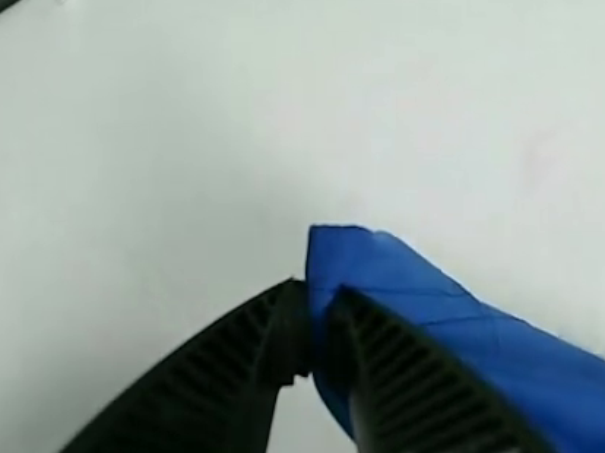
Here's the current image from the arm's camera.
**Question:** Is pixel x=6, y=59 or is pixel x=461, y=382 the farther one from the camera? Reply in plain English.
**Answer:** Pixel x=6, y=59 lies farther out.

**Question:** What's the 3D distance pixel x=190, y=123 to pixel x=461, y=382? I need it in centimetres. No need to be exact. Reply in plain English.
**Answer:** 25cm

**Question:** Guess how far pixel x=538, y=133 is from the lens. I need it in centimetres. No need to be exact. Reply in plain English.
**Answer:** Close to 30cm.

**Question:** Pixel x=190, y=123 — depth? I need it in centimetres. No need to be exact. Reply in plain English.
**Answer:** Looks like 33cm.

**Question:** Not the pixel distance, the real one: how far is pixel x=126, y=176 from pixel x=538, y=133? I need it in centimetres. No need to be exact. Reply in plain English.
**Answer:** That's roughly 20cm.

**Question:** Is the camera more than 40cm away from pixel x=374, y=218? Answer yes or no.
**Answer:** No

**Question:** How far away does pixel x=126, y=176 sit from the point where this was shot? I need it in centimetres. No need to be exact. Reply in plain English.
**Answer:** 32cm from the camera.

